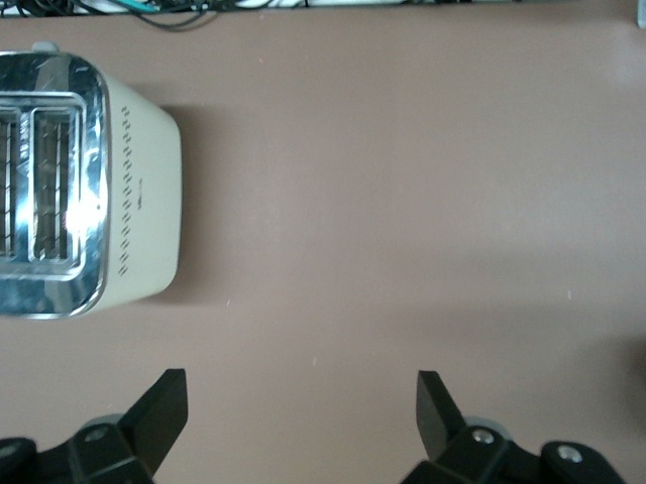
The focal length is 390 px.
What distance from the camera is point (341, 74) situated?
0.511 metres

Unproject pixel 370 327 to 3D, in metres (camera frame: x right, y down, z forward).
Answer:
(0.059, 0.107, 0.516)

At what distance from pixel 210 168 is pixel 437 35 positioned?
34.4cm

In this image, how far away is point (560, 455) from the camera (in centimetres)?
9.5

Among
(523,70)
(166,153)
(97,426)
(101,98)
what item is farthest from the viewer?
(523,70)

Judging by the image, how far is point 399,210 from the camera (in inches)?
20.09

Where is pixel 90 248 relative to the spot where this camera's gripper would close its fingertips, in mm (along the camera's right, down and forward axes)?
(-207, -60, 193)

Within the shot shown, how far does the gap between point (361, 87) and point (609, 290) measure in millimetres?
413

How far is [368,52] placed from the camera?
508 mm

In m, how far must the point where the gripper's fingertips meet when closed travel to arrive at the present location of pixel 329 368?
0.371

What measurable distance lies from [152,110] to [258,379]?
362mm

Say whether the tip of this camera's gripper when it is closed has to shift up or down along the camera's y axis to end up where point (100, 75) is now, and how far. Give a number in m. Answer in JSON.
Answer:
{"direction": "up", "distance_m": 0.219}

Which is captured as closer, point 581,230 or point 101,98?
point 101,98

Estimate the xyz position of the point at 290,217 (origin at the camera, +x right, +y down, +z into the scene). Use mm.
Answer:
(-48, -39, 519)

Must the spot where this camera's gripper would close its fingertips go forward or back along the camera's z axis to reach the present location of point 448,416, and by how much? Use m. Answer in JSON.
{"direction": "back", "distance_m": 0.048}

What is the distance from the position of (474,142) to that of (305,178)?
8.83 inches

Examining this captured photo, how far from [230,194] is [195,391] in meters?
0.275

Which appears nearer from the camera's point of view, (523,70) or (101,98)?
(101,98)

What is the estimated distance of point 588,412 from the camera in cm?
50.2

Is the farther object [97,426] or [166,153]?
[166,153]

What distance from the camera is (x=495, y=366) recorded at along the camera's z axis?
50.8 cm

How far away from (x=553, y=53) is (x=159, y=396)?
22.93 inches

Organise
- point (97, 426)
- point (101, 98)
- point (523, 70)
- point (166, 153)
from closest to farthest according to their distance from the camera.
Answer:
point (97, 426)
point (101, 98)
point (166, 153)
point (523, 70)

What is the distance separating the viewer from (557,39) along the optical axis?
49.3 cm

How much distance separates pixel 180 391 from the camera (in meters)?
0.146

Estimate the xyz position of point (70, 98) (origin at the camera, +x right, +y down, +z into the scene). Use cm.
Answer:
(-23.3, -13.5, 35.2)

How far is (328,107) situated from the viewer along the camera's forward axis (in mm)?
513
